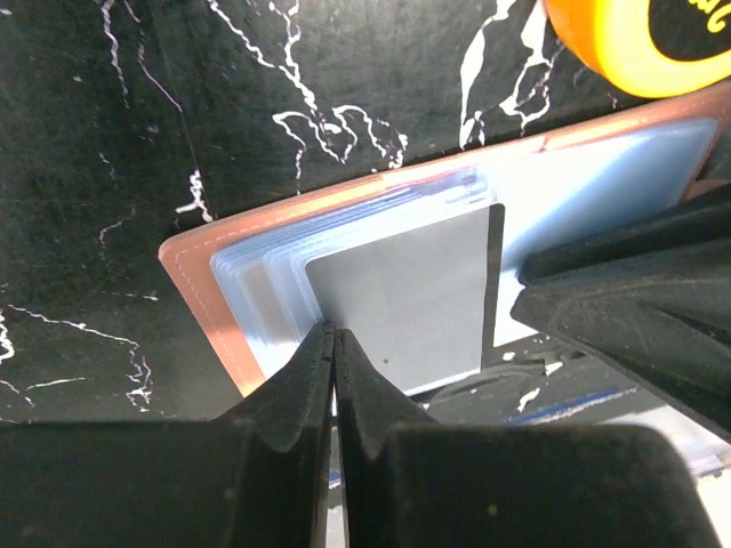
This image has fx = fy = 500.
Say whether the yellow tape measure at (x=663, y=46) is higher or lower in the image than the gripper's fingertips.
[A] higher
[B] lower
[A]
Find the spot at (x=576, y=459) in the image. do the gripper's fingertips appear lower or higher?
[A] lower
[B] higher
[B]
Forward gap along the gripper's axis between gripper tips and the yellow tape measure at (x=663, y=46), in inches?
0.4 inches
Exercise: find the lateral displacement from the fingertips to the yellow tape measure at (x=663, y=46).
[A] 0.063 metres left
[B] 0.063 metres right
[B]
